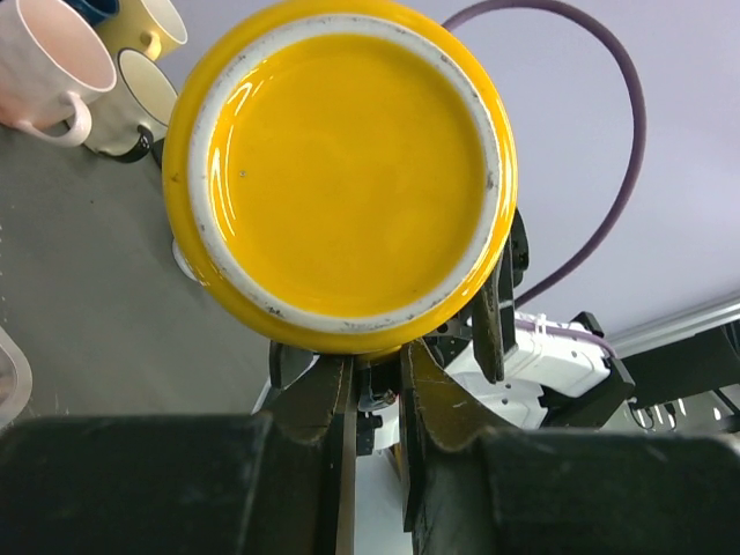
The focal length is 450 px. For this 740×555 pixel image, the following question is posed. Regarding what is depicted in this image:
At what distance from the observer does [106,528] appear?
0.029 m

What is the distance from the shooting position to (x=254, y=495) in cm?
3.7

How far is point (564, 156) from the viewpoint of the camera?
26.30 inches

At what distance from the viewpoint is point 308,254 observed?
4.07 inches

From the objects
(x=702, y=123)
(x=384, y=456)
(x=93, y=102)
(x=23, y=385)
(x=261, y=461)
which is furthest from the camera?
(x=384, y=456)

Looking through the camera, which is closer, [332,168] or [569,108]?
[332,168]

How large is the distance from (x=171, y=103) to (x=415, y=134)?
0.494 m

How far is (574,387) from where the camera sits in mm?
456

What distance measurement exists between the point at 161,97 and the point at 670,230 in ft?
2.433

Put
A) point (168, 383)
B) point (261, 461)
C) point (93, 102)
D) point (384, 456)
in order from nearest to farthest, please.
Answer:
point (261, 461) → point (93, 102) → point (168, 383) → point (384, 456)

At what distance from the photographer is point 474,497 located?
43mm

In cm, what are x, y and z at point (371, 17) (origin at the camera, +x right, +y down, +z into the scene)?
(-0.1, -5.6, 9.7)

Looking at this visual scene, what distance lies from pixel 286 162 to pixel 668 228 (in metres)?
0.774

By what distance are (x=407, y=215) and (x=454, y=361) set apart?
0.301 m

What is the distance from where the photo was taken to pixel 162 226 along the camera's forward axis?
0.538 metres

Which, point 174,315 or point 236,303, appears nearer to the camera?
point 236,303

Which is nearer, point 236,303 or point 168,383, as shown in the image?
point 236,303

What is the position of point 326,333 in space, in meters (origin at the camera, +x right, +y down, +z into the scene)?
(-0.012, 0.013, 0.106)

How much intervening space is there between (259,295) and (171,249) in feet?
1.607

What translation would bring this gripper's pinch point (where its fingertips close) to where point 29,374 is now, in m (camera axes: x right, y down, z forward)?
(-0.249, 0.049, 0.170)

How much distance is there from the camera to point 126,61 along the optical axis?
450 mm

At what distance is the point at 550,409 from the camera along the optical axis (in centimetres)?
48.9

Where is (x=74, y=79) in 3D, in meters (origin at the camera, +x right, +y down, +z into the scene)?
(-0.246, -0.162, 0.364)

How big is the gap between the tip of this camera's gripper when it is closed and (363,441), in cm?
36.8

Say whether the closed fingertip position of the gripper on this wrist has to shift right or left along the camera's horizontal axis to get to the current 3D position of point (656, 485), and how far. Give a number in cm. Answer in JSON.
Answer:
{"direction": "right", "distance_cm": 1.8}

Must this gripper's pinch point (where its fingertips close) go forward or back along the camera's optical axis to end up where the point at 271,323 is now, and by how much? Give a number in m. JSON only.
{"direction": "back", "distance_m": 0.043}

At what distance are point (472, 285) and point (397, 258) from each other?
1.9cm
